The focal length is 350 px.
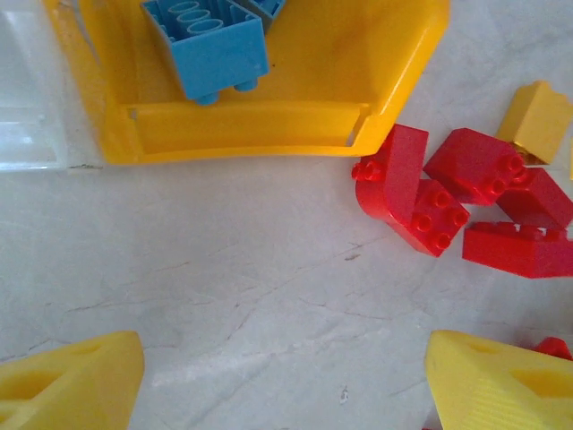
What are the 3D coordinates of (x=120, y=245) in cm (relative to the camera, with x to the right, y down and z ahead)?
(-8.0, 1.5, 17.3)

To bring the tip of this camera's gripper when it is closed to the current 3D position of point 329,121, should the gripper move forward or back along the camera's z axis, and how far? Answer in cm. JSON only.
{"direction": "forward", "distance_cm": 5.6}

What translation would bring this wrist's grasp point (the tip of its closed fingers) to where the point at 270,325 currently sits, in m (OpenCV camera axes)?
(-0.007, 0.026, 0.103)

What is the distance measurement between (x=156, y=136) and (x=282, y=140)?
5.1cm

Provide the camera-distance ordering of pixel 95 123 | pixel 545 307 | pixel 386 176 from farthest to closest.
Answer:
pixel 545 307 > pixel 386 176 > pixel 95 123

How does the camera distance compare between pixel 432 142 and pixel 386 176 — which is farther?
pixel 432 142

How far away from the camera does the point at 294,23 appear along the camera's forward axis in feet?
0.588

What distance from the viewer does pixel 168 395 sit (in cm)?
18.6

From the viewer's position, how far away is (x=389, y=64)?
0.136 metres

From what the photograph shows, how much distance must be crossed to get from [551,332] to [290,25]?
266 mm

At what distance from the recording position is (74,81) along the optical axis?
10.7 centimetres

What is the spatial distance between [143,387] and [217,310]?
0.055 m

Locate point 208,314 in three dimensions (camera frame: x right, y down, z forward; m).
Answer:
(-0.039, 0.052, 0.187)

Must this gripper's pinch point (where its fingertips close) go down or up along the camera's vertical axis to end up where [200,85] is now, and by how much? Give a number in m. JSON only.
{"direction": "up", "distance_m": 0.080}

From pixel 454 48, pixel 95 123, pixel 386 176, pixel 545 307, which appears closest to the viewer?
pixel 95 123

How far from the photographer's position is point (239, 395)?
19.5 cm

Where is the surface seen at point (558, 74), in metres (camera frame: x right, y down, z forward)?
(0.178, -0.091, 0.223)

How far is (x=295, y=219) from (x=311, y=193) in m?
0.016

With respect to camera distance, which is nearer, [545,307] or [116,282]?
[116,282]

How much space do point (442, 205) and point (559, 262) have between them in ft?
0.210

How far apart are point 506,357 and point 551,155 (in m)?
0.191

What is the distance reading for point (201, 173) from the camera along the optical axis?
179 mm

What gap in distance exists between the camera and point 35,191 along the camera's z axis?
0.532 feet

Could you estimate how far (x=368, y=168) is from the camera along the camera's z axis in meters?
0.176

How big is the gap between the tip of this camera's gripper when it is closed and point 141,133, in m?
0.093

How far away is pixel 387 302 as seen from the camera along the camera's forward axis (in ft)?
0.692

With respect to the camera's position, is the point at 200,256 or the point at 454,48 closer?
the point at 200,256
